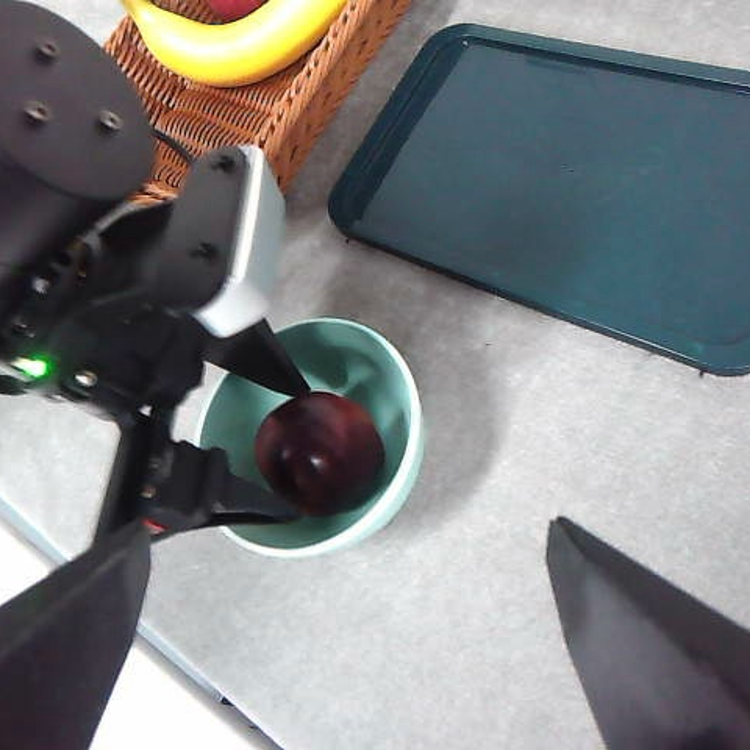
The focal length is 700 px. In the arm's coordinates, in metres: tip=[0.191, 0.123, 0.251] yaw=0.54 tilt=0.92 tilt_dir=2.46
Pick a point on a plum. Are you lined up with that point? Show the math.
Plum: at (319, 450)
Going straight down, the gripper lands at: (558, 663)
Error right in the picture: about -0.086 m
Error up in the picture: about 0.088 m
Picture right, in the arm's axes = (cos(yaw), sin(yaw)) = (cos(0.54), sin(0.54)) = (0.858, 0.514)
Picture up, in the arm's axes = (-sin(yaw), cos(yaw)) = (-0.514, 0.858)
Move = error right * picture right + error up * picture up = -0.086 * (0.858, 0.514) + 0.088 * (-0.514, 0.858) = (-0.119, 0.031) m
Goal = tip + move = (0.191, 0.123) + (-0.119, 0.031) = (0.072, 0.154) m
Length of the move = sqrt((-0.119)^2 + 0.031^2) = 0.123 m
Lined up (within 0.02 m)? 0.123 >= 0.02, so no
